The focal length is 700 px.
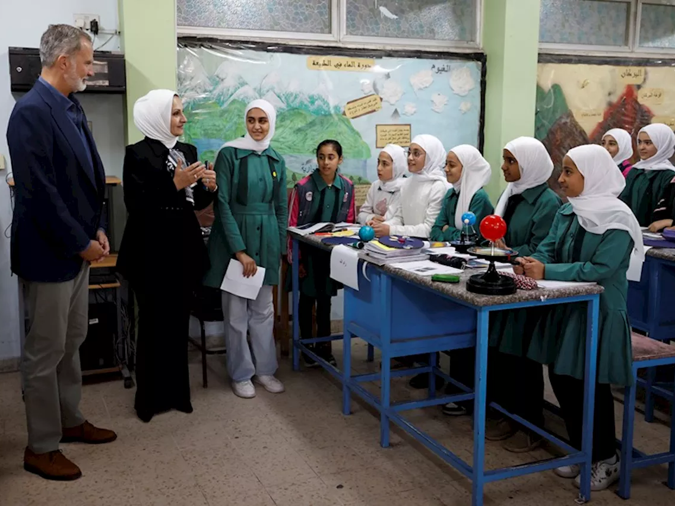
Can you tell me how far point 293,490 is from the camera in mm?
2738

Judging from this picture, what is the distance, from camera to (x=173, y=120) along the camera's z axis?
330 cm

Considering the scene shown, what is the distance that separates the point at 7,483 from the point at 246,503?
38.5 inches

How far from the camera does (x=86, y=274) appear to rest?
2.95m

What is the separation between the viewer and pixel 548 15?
532cm

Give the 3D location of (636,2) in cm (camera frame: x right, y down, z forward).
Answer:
(237, -199, 554)

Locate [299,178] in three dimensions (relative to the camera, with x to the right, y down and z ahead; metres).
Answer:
(-0.25, -0.50, 4.69)

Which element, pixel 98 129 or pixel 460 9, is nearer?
pixel 98 129

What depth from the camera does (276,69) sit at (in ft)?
14.9

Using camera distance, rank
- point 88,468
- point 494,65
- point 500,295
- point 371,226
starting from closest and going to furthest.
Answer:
point 500,295 < point 88,468 < point 371,226 < point 494,65

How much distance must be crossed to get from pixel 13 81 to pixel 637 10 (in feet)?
15.1

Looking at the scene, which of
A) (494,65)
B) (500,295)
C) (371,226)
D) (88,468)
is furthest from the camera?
(494,65)

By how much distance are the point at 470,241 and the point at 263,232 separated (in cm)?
115

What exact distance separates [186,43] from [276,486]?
2.77m

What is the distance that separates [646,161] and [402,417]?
9.19 feet

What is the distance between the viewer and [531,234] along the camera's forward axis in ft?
10.2

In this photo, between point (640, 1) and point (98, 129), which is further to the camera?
point (640, 1)

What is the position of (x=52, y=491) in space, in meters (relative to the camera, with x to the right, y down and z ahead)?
(-1.10, 0.92, 2.73)

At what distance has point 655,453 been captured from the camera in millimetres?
3037

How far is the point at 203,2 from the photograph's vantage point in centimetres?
441

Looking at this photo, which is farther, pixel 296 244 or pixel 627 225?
pixel 296 244

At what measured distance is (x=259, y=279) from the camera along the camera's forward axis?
12.0 feet

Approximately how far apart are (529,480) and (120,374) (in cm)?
234
